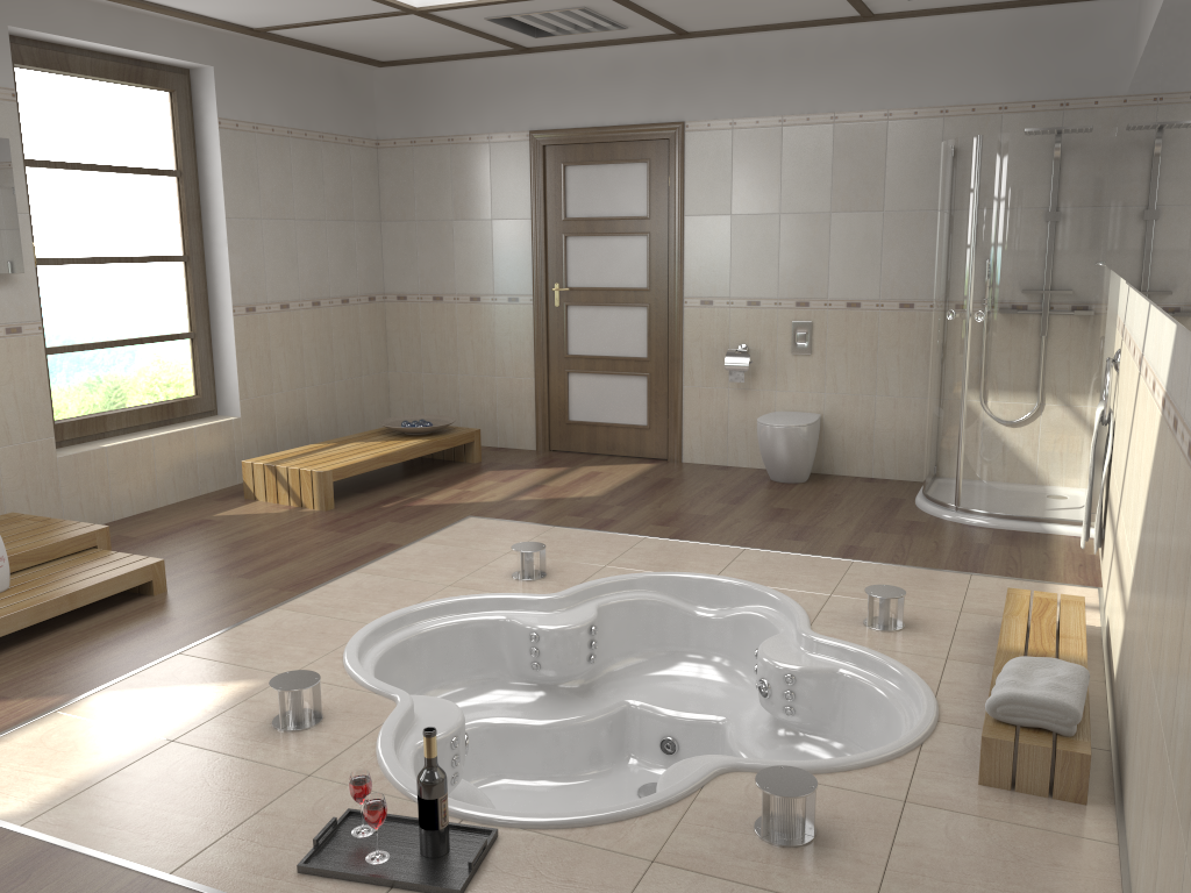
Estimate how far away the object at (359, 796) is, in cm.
250.2
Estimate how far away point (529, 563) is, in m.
4.393
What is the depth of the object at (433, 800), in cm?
240.9
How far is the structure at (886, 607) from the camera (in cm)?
385.1
